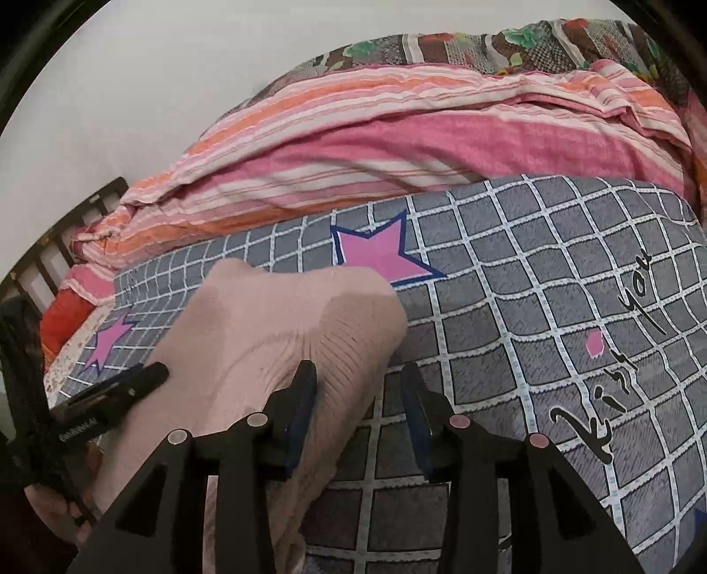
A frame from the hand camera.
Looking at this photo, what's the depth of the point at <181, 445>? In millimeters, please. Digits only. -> 61
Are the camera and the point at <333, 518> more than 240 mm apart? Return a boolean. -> False
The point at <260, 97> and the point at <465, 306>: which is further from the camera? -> point at <260, 97>
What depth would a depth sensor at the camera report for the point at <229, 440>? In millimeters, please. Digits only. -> 66
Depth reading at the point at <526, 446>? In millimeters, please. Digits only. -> 64
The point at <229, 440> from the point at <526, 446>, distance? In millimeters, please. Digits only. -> 90
